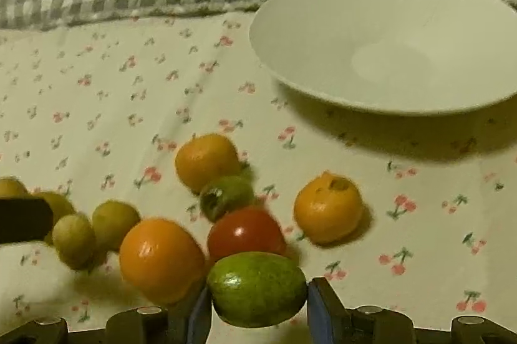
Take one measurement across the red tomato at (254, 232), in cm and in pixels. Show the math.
Real span ≈ 3.4 cm
Edges: (208, 236), (280, 230)
Apparent span = √((280 - 208)² + (236 - 230)²) = 72 px
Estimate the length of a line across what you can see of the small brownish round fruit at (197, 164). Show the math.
Real span ≈ 3.6 cm
Edges: (177, 175), (234, 146)
Apparent span = √((234 - 177)² + (175 - 146)²) = 64 px
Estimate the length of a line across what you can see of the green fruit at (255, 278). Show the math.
Real span ≈ 2.3 cm
Edges: (252, 252), (263, 326)
Apparent span = √((263 - 252)² + (326 - 252)²) = 75 px
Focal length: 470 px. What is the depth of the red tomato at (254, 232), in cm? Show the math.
Distance = focal length · real span / apparent span = 470 · 3.4 / 72 = 22.2 cm
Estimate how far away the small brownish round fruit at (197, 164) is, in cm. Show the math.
Distance = focal length · real span / apparent span = 470 · 3.6 / 64 = 26.4 cm
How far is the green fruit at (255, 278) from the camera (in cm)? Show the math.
Distance = focal length · real span / apparent span = 470 · 2.3 / 75 = 14.4 cm
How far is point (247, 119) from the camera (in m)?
0.316
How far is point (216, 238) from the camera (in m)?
0.216
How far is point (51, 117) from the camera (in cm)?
35.7
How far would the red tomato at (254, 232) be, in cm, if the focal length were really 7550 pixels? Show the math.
Distance = focal length · real span / apparent span = 7550 · 3.4 / 72 = 356.5 cm
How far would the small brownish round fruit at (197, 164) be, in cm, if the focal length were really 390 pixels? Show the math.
Distance = focal length · real span / apparent span = 390 · 3.6 / 64 = 21.9 cm
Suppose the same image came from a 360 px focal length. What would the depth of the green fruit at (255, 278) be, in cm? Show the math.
Distance = focal length · real span / apparent span = 360 · 2.3 / 75 = 11.0 cm
